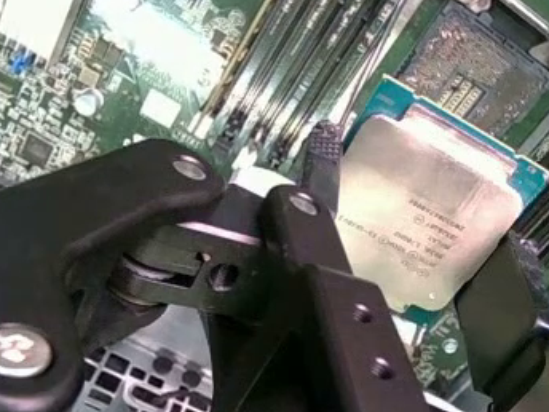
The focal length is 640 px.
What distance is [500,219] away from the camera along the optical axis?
0.140 metres

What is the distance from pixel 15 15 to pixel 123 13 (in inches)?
1.47

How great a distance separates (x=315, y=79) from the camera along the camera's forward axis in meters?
0.246

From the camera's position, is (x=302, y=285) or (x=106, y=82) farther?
(x=106, y=82)

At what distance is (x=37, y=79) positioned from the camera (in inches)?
10.43

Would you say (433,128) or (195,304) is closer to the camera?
(195,304)

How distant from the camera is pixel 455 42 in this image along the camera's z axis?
232mm

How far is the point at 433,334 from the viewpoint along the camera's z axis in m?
0.297

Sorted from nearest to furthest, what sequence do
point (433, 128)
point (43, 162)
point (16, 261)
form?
point (16, 261) < point (433, 128) < point (43, 162)

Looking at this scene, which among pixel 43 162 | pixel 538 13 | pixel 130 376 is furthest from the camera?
pixel 130 376

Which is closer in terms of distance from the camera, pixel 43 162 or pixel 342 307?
pixel 342 307

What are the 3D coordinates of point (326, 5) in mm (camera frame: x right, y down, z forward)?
(19, -71, 233)

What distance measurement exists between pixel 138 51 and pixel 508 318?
18.0cm

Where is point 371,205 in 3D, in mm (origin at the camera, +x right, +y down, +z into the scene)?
(22, 0, 142)

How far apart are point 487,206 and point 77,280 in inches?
3.59

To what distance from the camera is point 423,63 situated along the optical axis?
0.237 meters

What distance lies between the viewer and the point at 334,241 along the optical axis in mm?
105

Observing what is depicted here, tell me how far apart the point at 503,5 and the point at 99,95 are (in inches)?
6.20

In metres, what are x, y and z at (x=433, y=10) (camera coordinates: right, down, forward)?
(0.057, -0.070, 0.228)

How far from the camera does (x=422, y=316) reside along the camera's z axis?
158mm

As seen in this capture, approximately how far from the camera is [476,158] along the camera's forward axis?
138 millimetres

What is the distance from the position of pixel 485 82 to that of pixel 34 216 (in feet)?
0.639

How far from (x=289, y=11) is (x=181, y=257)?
0.155m
